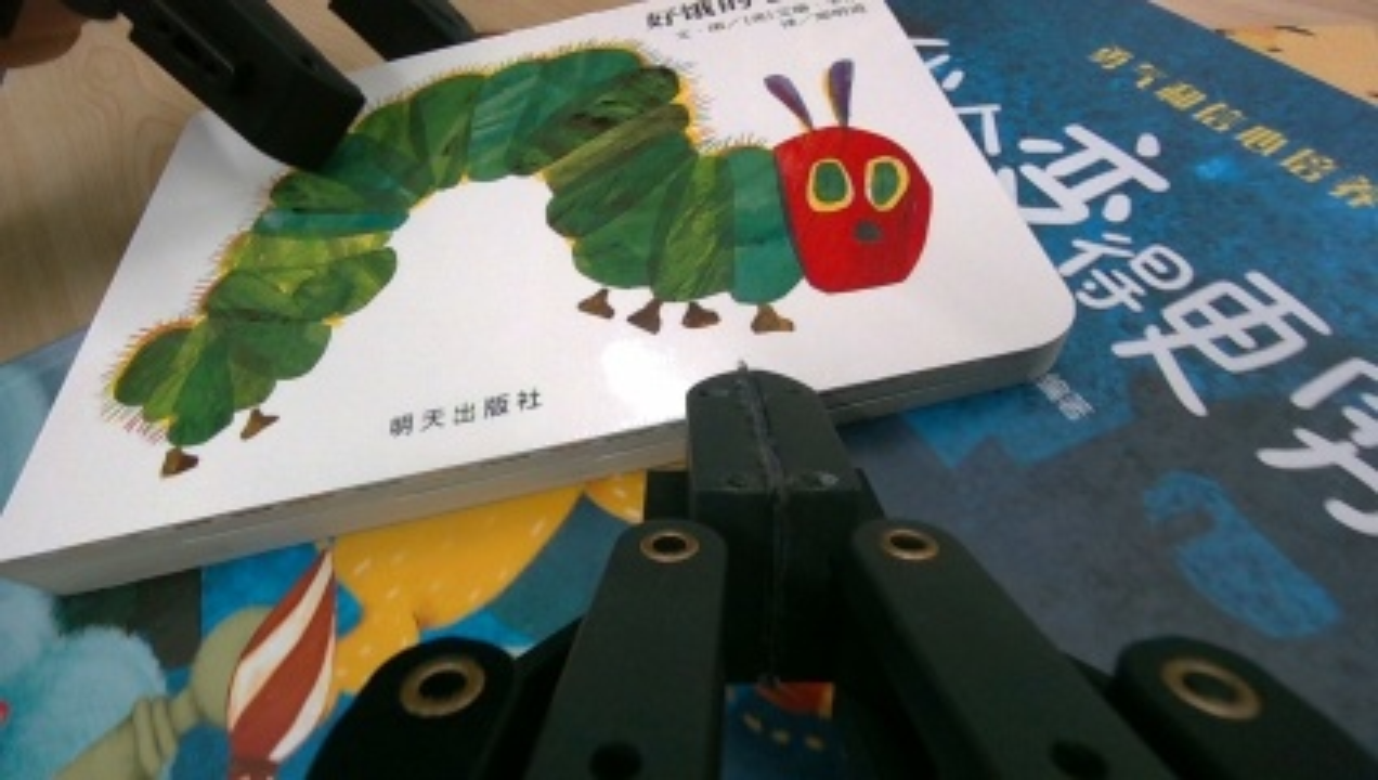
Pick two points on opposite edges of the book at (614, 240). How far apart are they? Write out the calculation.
Physical size ≈ 16.5 cm
Endpoints: (77, 363), (980, 158)
Apparent size = √((980 - 77)² + (363 - 158)²) = 926 px
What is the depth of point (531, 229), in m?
0.127
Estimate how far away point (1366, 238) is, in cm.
11.8
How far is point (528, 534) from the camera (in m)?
0.115
